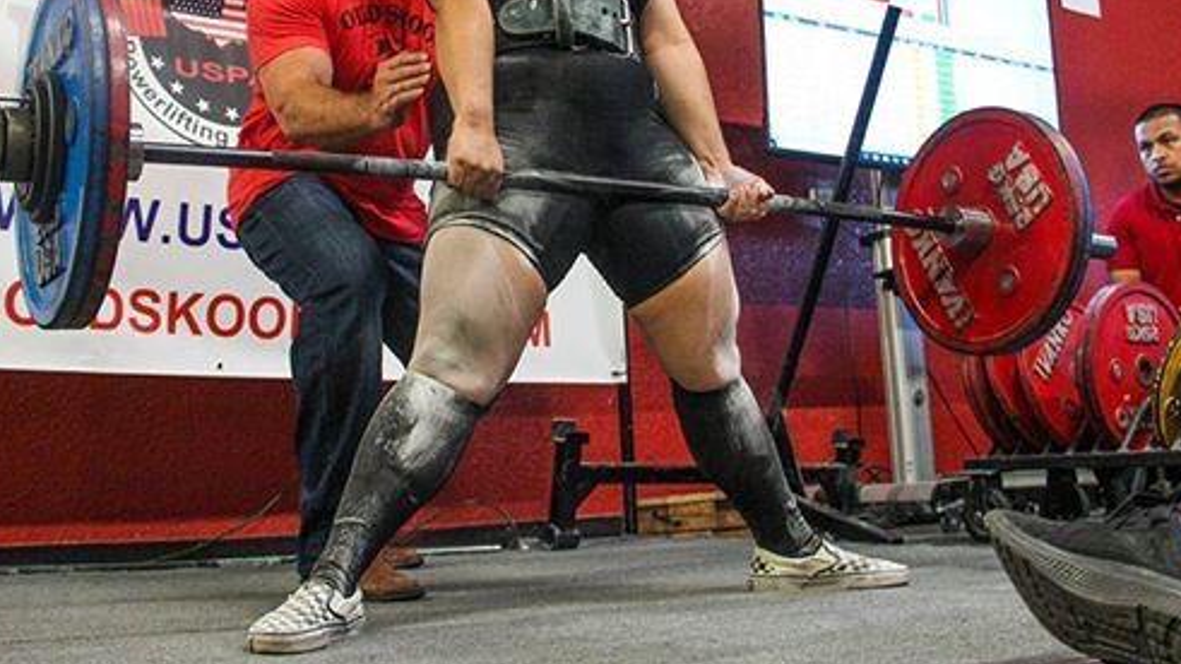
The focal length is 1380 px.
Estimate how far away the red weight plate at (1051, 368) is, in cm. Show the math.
Edges: (1068, 310), (1072, 447)
True size: about 33.1 cm
Size in pixels = sqrt((1072 - 1068)^2 + (447 - 310)^2) = 137 px
Depth = focal length * true size / size in pixels = 1380 * 33.1 / 137 = 333.4 cm
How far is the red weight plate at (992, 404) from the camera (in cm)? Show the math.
Edges: (972, 357), (1009, 453)
True size: about 25.3 cm
Size in pixels = sqrt((1009 - 972)^2 + (453 - 357)^2) = 103 px
Depth = focal length * true size / size in pixels = 1380 * 25.3 / 103 = 339.0 cm
